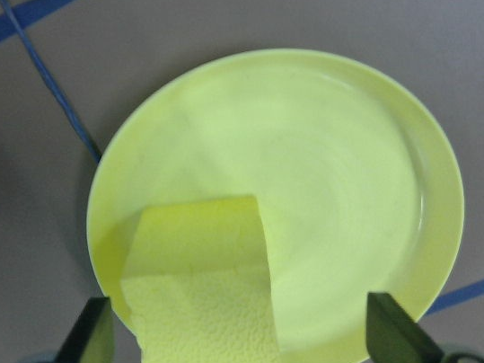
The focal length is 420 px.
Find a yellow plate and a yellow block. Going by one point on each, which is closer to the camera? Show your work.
Yellow plate: at (383, 181), depth ≈ 22.1 cm
Yellow block: at (204, 282), depth ≈ 17.1 cm
Depths: 17.1 < 22.1
Answer: yellow block
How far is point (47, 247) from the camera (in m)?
0.24
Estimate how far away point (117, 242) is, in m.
0.23
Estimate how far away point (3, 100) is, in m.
0.21
